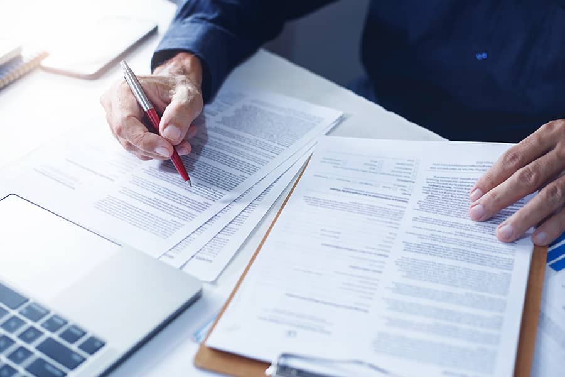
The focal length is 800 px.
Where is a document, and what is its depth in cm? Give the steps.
Pixel: (159, 185)
Edge pixels: (48, 205), (339, 115)
Span in the image = √((339 − 48)² + (205 − 115)²) = 305 px
Real span ≈ 26.6 cm
Distance from the camera = focal length × real span ÷ span in the image = 800 × 26.6 ÷ 305 = 69.8 cm
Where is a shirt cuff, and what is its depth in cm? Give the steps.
Pixel: (205, 48)
Edge pixels: (162, 38), (240, 61)
Span in the image = √((240 − 162)² + (61 − 38)²) = 81 px
Real span ≈ 8.2 cm
Distance from the camera = focal length × real span ÷ span in the image = 800 × 8.2 ÷ 81 = 81.0 cm
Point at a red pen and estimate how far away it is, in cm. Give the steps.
Pixel: (151, 114)
Edge pixels: (121, 61), (191, 186)
Span in the image = √((191 − 121)² + (186 − 61)²) = 143 px
Real span ≈ 12.5 cm
Distance from the camera = focal length × real span ÷ span in the image = 800 × 12.5 ÷ 143 = 69.9 cm
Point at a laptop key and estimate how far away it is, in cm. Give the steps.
Pixel: (60, 353)
Edge pixels: (41, 343), (80, 364)
Span in the image = √((80 − 41)² + (364 − 343)²) = 44 px
Real span ≈ 3.0 cm
Distance from the camera = focal length × real span ÷ span in the image = 800 × 3.0 ÷ 44 = 54.5 cm
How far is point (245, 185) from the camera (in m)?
0.69
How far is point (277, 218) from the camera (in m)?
0.65
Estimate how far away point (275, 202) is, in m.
0.67
